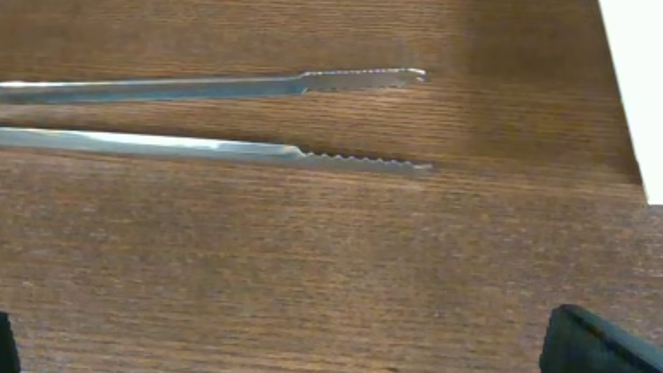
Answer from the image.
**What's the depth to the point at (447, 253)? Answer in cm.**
It's roughly 20.2cm from the lens.

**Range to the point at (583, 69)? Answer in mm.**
Roughly 229mm from the viewpoint.

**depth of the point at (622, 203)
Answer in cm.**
About 20.8cm.

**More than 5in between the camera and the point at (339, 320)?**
yes

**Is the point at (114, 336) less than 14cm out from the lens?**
no

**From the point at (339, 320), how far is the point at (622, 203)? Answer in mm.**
Just about 109mm.

